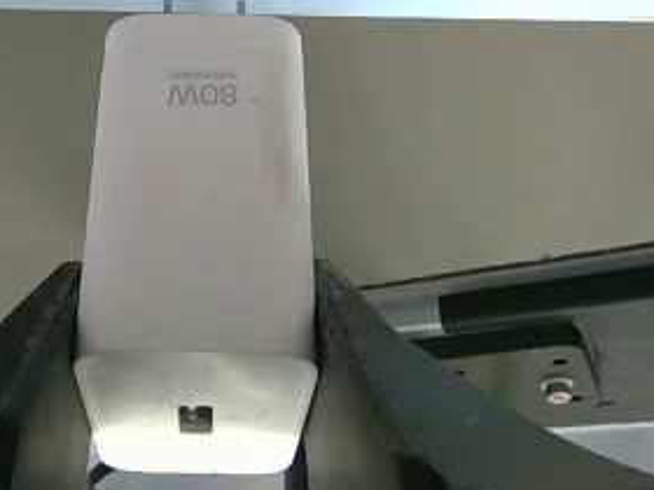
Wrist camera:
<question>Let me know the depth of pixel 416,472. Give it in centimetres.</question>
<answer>Around 7.1 centimetres.</answer>
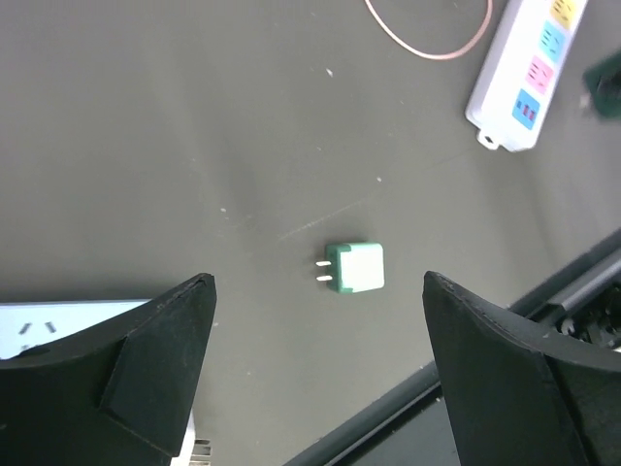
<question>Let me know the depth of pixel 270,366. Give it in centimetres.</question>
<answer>Around 32.5 centimetres.</answer>
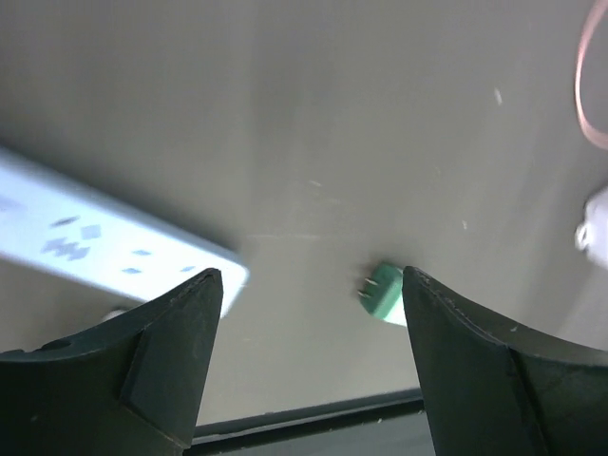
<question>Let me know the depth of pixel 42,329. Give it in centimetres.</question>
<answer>Around 24.0 centimetres.</answer>
